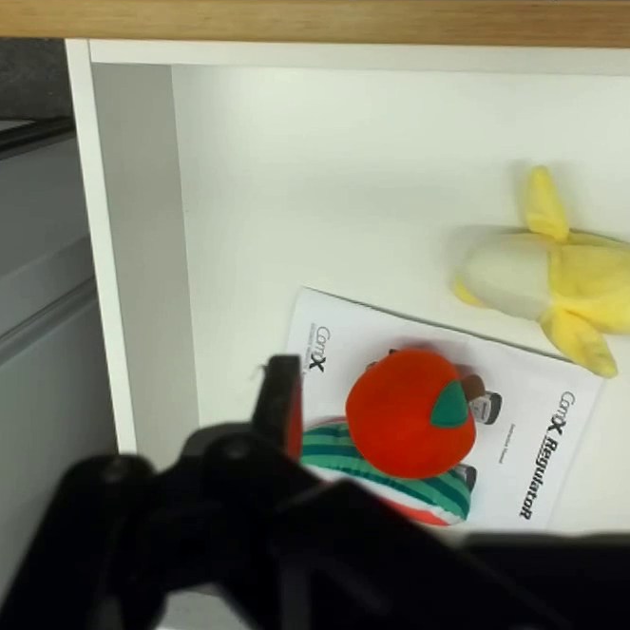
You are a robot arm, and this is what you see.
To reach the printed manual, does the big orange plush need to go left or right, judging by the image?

right

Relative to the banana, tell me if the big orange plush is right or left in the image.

left

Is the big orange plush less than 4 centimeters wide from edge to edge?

No

